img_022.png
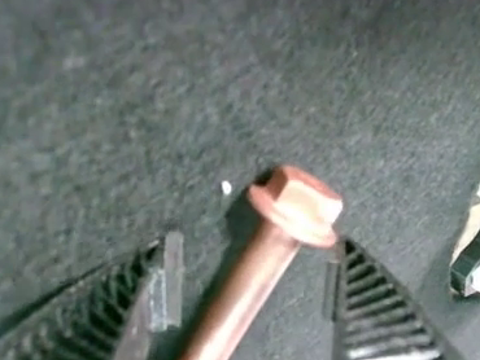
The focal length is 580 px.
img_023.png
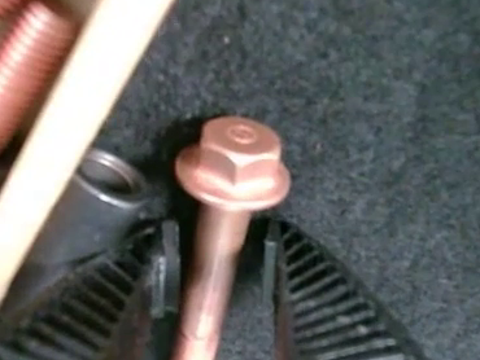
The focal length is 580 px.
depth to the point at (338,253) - 5.8 inches
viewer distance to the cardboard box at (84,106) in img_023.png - 3.5 inches
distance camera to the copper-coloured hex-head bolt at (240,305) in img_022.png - 5.5 inches
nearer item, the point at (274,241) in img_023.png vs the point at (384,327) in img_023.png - the point at (384,327) in img_023.png
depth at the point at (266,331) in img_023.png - 6.3 inches
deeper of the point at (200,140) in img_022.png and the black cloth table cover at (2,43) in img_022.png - the point at (200,140) in img_022.png
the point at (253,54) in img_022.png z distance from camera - 4.7 inches
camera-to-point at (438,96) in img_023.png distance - 5.0 inches
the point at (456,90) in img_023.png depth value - 5.0 inches
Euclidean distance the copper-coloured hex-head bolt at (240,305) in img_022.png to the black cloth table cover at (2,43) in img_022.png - 3.2 inches
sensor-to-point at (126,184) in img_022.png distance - 4.4 inches
